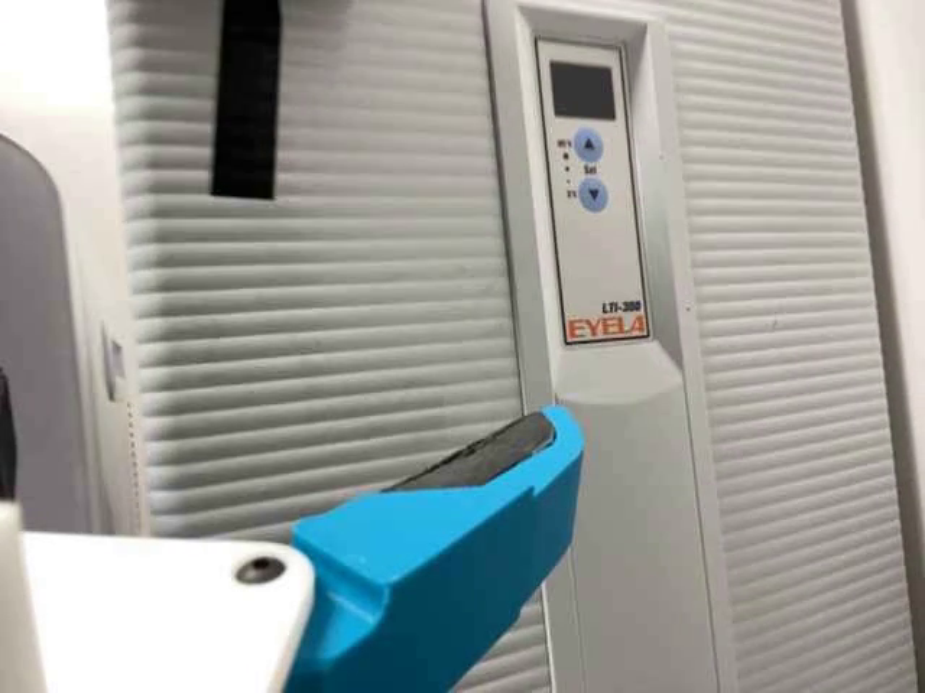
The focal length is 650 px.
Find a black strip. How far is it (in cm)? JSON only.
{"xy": [246, 107], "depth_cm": 15.4}
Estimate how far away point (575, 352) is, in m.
0.18
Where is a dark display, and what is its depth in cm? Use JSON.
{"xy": [586, 90], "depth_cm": 18.4}
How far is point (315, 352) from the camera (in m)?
0.16
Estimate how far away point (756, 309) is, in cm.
19.2
